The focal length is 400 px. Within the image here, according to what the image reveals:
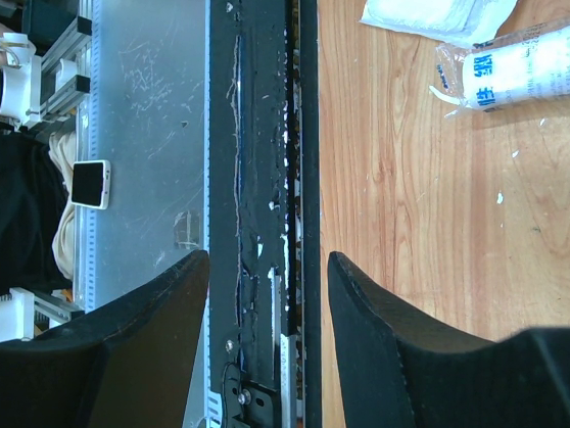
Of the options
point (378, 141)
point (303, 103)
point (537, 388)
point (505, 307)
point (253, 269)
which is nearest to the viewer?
point (537, 388)

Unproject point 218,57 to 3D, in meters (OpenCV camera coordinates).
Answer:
(-0.073, -0.171, 0.432)

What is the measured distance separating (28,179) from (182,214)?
88.7 cm

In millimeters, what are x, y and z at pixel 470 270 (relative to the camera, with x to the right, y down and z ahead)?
(113, 34, 241)

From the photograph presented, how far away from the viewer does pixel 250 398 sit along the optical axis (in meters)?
0.374

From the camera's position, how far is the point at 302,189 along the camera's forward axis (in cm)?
36.0

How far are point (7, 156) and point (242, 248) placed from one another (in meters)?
1.068

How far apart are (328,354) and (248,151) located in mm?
202

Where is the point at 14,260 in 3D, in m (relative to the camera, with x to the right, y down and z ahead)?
(-0.719, 0.125, 1.047)

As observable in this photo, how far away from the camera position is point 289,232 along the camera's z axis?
355mm

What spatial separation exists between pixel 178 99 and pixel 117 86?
7.84 inches

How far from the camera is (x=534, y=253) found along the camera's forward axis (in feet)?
0.712

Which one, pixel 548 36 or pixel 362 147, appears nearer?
pixel 548 36

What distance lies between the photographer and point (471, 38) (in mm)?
241

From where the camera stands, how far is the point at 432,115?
0.261 meters

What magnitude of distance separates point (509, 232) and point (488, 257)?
0.74 inches

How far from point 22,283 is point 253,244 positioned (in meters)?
0.890

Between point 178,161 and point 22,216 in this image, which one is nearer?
point 178,161

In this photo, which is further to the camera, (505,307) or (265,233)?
(265,233)

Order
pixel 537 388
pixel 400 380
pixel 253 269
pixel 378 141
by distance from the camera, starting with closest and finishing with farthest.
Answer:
pixel 537 388
pixel 400 380
pixel 378 141
pixel 253 269

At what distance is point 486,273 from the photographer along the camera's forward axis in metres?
0.234

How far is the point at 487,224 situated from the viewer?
0.234 m

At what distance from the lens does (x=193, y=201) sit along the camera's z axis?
460 millimetres
